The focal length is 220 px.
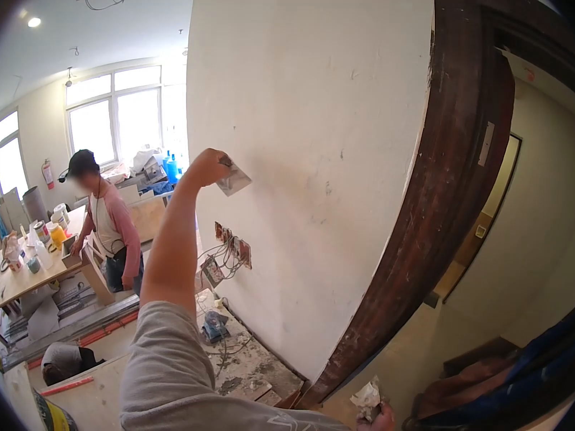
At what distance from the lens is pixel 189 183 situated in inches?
15.97

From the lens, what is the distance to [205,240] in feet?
3.126

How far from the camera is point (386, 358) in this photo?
1627 mm

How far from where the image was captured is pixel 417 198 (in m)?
0.273

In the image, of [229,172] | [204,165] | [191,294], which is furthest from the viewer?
[229,172]

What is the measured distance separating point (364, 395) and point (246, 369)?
0.631 metres

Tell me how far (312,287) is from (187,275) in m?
0.317

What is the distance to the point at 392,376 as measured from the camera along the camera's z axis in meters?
1.407

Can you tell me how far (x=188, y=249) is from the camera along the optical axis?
14.60 inches

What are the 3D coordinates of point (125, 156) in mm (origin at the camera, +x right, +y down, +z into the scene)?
(-2389, -878, 2525)

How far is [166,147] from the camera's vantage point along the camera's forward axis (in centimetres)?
300.8

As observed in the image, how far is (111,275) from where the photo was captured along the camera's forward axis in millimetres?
1236

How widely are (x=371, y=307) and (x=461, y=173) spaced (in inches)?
12.21

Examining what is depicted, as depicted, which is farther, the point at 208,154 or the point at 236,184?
the point at 236,184

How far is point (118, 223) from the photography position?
3.347ft

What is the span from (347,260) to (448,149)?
277mm

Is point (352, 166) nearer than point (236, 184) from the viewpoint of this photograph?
Yes

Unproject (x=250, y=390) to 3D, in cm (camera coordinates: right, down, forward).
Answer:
(-15.3, 70.1, 66.8)

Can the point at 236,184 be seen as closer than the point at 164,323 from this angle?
No

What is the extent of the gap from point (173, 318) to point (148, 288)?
0.083 metres

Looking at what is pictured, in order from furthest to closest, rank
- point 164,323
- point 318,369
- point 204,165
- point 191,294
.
point 318,369
point 204,165
point 191,294
point 164,323

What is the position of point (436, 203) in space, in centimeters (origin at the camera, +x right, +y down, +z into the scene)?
(20.5, -1.7, 25.5)

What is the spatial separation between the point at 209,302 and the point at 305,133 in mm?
1045
